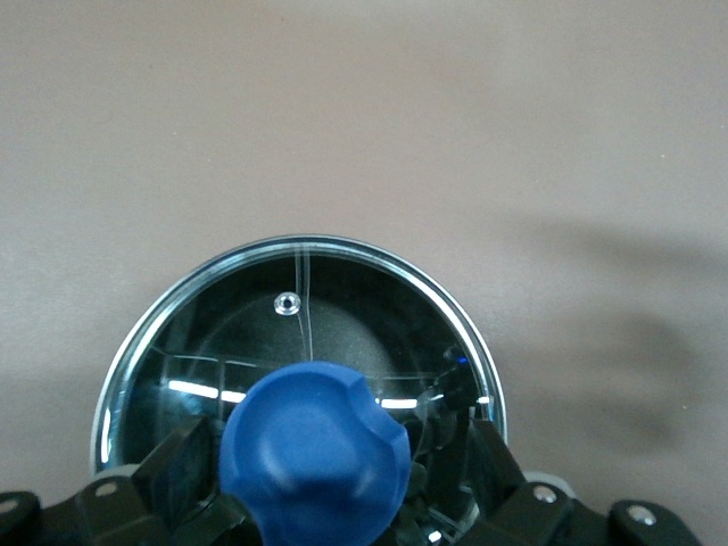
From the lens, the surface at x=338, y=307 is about 26.6 cm away.
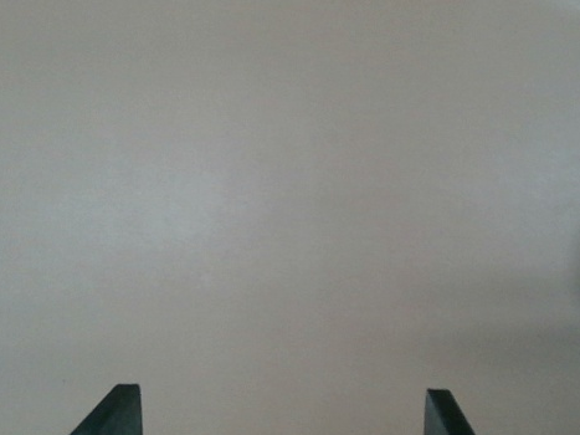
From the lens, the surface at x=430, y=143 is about 58.7 cm away.
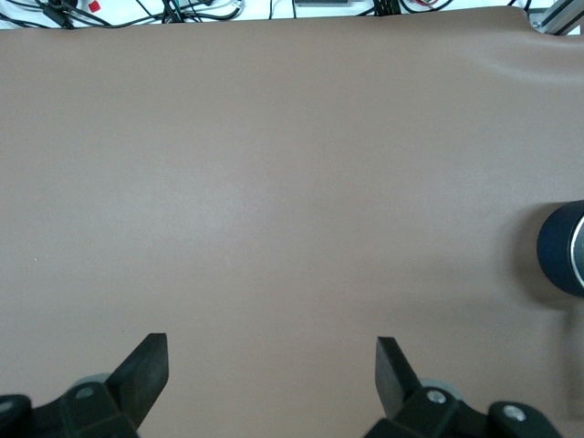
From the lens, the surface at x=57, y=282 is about 62.5 cm away.
